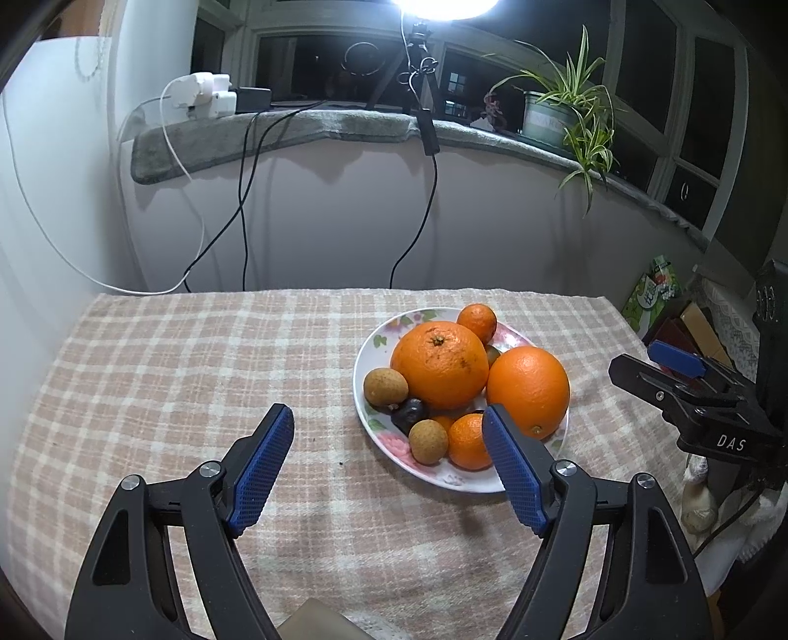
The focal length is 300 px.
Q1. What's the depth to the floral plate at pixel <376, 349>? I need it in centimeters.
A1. 24.2 cm

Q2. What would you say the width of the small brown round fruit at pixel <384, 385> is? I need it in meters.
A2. 0.029 m

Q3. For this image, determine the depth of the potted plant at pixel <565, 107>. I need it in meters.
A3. 0.365 m

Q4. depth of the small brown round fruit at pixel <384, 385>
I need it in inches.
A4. 7.6 in

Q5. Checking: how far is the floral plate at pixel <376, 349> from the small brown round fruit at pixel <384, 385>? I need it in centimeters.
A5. 5.3 cm

